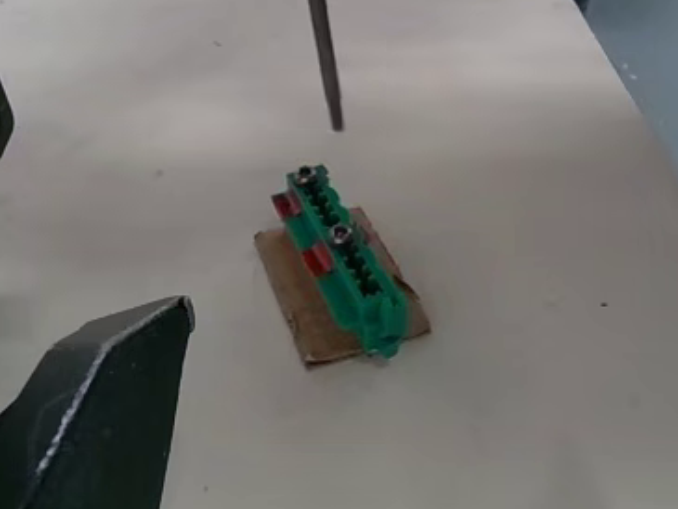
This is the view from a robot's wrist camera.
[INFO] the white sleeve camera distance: not in view
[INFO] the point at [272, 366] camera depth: 0.152 m
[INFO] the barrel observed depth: not visible
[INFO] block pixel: [342, 264]
